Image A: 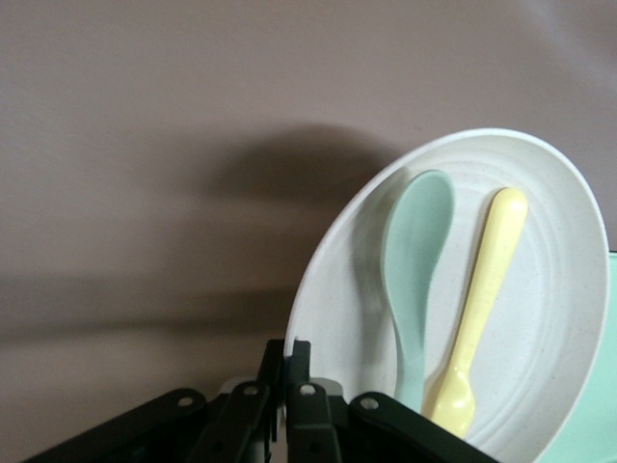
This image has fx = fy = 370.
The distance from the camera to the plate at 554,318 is 8.8 in.
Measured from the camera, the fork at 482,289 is 7.9 in away.
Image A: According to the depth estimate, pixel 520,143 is 6.8 in from the camera.
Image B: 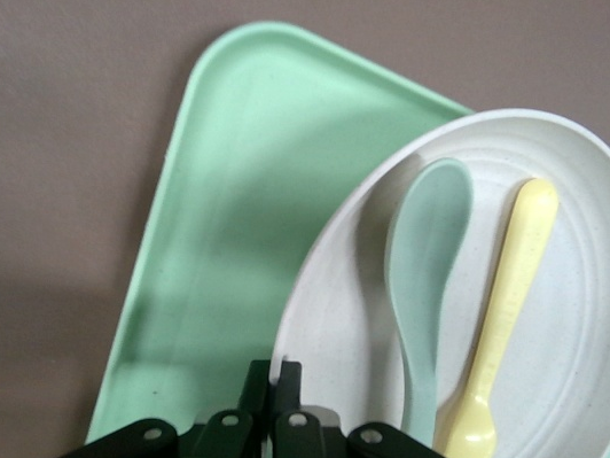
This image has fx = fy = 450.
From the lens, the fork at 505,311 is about 7.9 in away.
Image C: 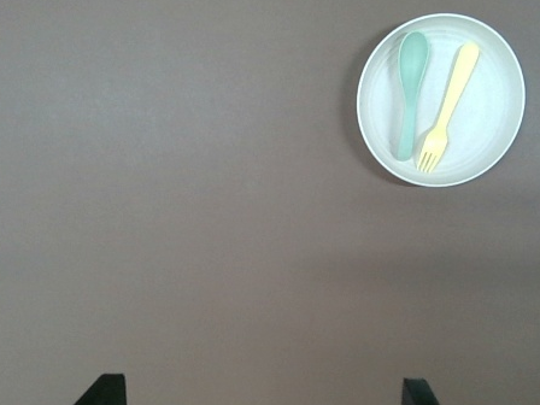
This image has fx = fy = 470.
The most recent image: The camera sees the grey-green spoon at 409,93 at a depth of 22.0 in.
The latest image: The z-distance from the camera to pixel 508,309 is 23.3 in.
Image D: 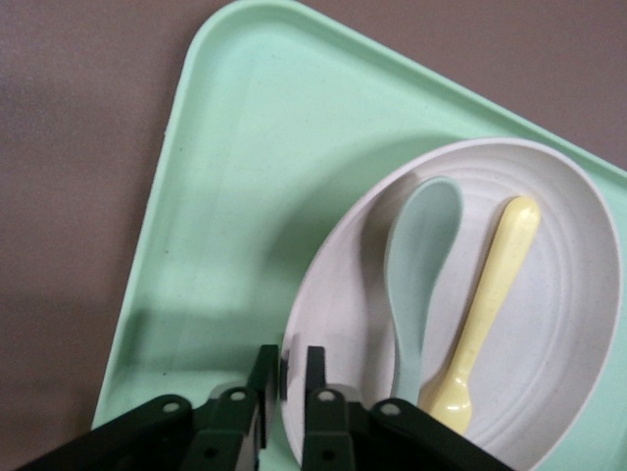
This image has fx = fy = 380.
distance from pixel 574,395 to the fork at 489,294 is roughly 3.4 in
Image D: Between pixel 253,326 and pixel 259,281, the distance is 0.8 in.
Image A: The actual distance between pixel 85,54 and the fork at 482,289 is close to 8.9 in.
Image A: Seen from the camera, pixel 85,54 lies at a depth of 6.6 in.
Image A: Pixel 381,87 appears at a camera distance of 8.9 in.
